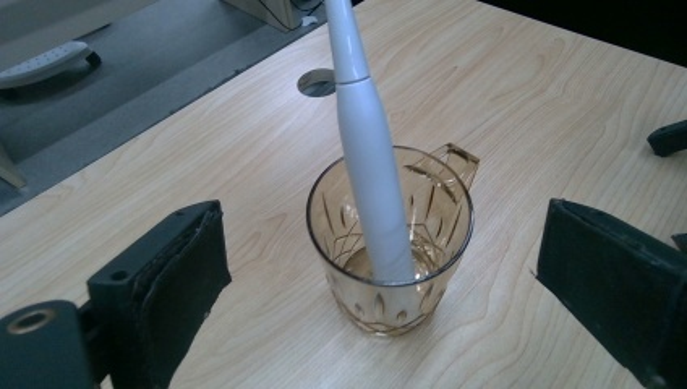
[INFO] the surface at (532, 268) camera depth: 24.4 cm.
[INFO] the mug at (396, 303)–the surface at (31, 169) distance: 150.0 cm.
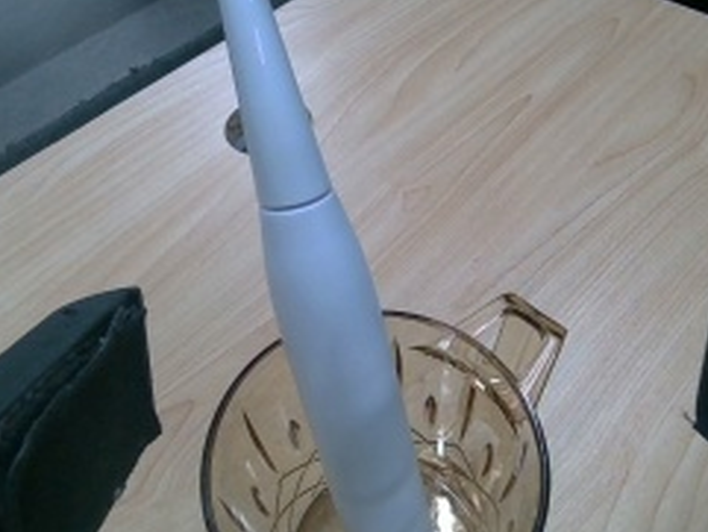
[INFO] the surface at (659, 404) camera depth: 24.8 cm.
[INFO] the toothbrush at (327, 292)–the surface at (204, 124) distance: 26.1 cm.
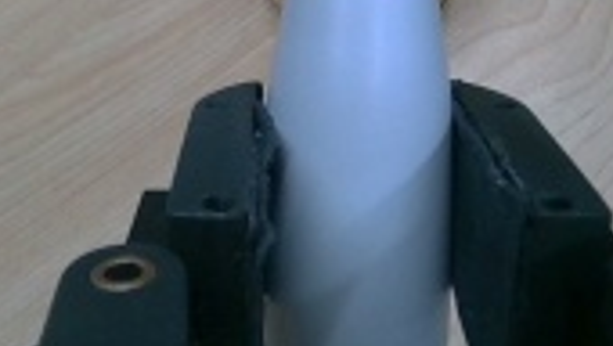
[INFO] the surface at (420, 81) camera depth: 9.0 cm.
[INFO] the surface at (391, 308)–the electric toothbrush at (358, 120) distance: 2.3 cm.
